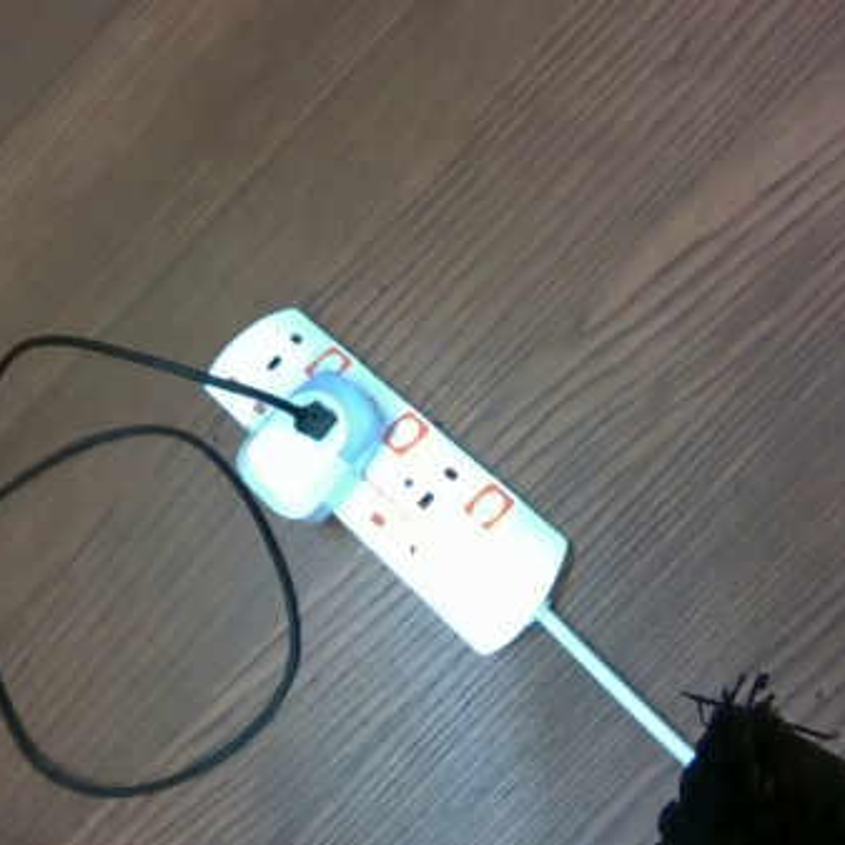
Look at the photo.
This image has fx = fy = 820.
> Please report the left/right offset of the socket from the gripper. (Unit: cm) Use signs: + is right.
6.1
